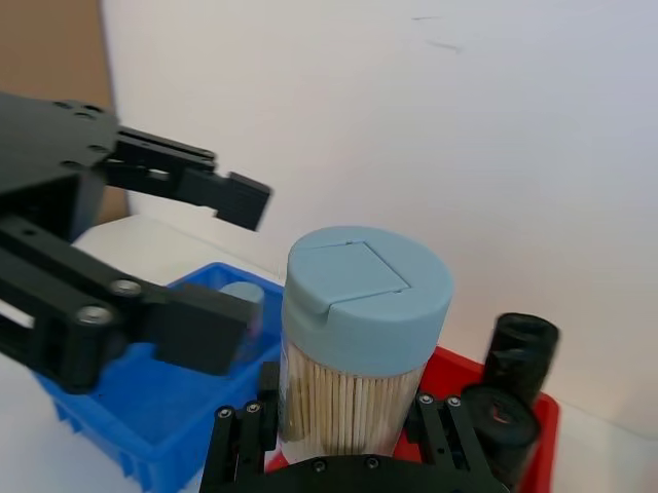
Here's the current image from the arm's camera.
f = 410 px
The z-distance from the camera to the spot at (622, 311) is 40 centimeters.
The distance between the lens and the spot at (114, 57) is 69 centimeters.
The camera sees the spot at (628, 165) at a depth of 36 centimeters.
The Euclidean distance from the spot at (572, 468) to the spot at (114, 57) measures 87 centimeters.
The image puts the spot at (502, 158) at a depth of 41 centimeters.
